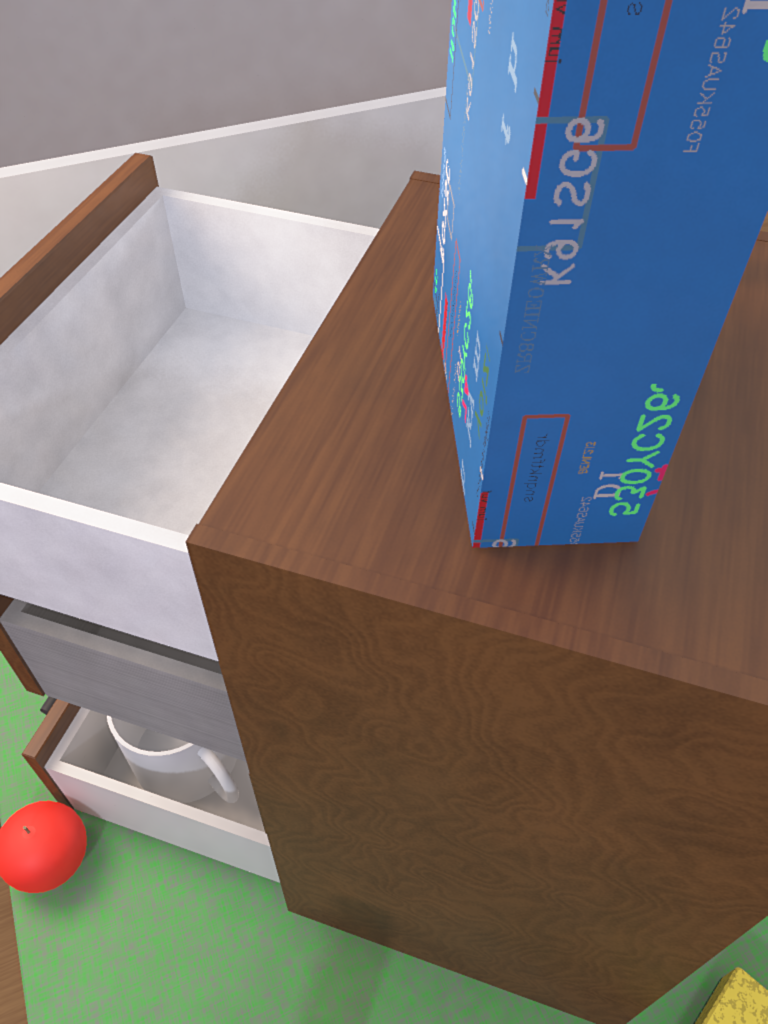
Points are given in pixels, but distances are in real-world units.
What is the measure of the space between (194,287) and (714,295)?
16.05 inches

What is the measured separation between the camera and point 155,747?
72.8 cm

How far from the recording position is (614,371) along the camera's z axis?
0.24 metres

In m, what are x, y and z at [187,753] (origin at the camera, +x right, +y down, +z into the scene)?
(-0.150, 0.184, 0.638)

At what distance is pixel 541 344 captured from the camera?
0.751 feet

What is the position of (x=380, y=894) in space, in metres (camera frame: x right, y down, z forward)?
(-0.002, 0.249, 0.544)

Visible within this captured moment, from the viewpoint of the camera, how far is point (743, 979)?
0.60 meters

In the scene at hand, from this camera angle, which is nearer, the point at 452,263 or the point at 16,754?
the point at 452,263

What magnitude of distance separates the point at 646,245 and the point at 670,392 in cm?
5.3

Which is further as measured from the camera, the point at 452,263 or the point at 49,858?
the point at 49,858

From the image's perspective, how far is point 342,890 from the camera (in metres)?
0.57

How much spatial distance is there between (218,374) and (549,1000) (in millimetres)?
499

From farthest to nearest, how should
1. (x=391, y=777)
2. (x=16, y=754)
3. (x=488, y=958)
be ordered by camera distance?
1. (x=16, y=754)
2. (x=488, y=958)
3. (x=391, y=777)

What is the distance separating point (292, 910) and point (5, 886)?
1.06 m

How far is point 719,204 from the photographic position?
19.9 centimetres

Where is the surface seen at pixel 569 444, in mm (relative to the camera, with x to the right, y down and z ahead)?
(58, -21, 260)

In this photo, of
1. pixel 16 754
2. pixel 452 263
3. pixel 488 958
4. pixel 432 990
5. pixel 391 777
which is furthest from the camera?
pixel 16 754

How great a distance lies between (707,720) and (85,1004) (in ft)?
1.82

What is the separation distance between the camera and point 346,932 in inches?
25.55

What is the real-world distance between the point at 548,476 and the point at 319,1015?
521 millimetres

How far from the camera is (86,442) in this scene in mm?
487

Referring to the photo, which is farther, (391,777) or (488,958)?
(488,958)

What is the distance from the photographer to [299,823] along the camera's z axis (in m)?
0.49
